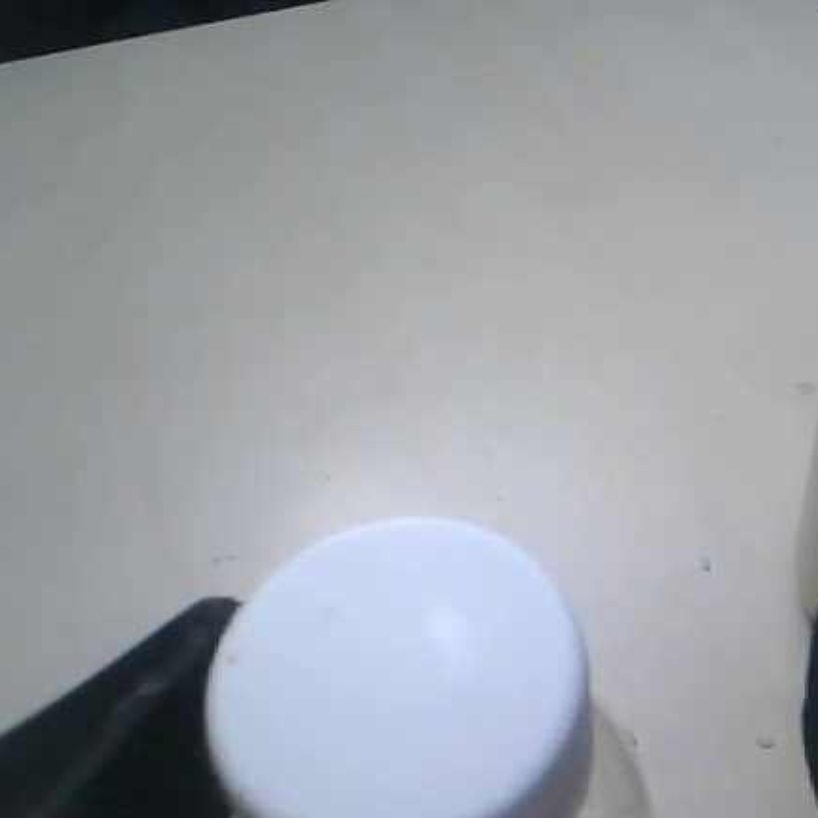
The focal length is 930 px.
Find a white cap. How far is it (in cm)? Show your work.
Location: (401, 716)
Edge pixels: (207, 714), (591, 714)
Apparent size = 591 - 207 = 384 px
Real size ≈ 3.5 cm
Distance = focal length * real size / apparent size = 930 * 3.5 / 384 = 8.5 cm
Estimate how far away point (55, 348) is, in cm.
36.7
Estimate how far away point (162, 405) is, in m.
0.343
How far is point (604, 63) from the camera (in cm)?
52.3
